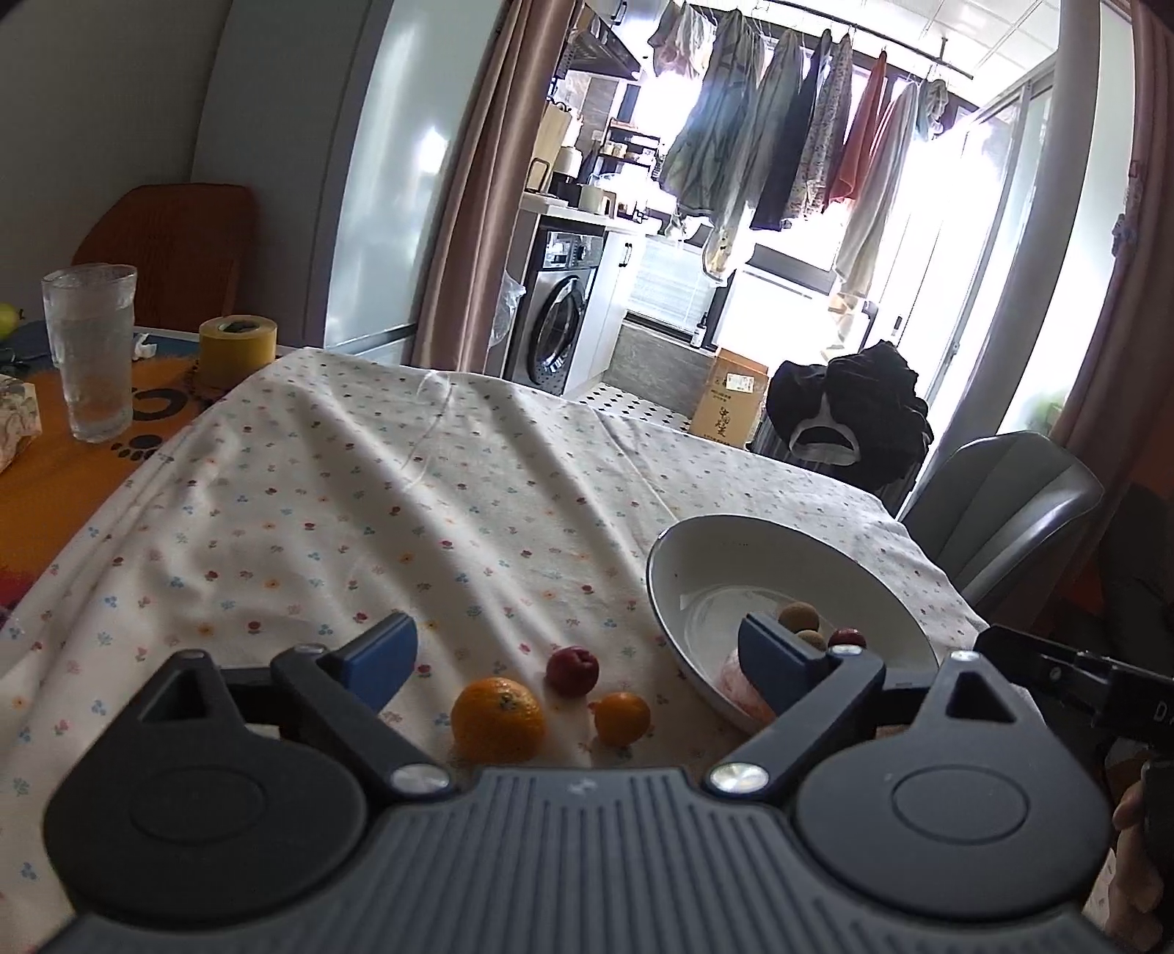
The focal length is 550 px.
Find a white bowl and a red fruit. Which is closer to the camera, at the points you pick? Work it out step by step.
White bowl: at (715, 568), depth ≈ 35.5 cm
Red fruit: at (572, 671), depth ≈ 24.8 cm
Comparison: 24.8 < 35.5
Closer to the camera: red fruit
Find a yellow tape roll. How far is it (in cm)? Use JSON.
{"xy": [238, 346], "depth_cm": 40.8}
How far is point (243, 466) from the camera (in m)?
0.322
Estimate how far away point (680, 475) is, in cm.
50.2
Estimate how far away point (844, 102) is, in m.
1.533
